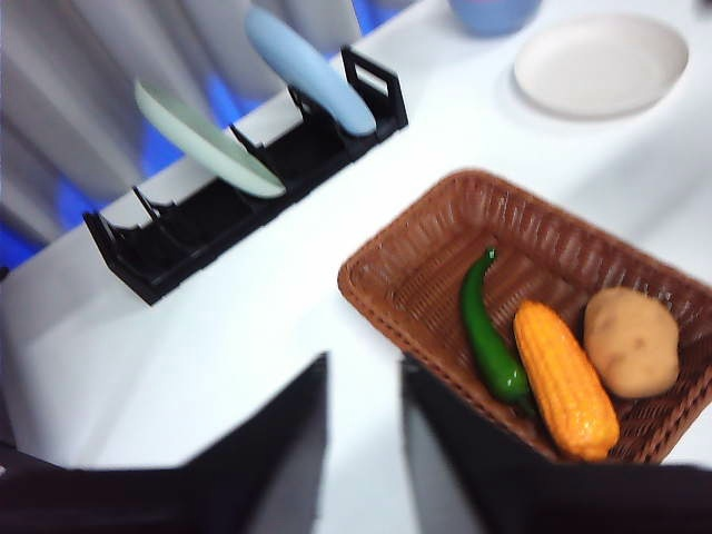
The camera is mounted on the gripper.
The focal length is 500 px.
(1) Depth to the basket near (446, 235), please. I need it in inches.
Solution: 20.8
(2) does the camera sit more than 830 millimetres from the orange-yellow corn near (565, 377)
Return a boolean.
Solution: false
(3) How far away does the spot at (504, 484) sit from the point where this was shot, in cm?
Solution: 6.2
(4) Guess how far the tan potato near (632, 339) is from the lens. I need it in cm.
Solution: 36.1
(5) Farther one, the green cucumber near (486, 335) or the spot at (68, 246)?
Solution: spot at (68, 246)
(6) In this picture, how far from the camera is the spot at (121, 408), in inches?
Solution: 20.7
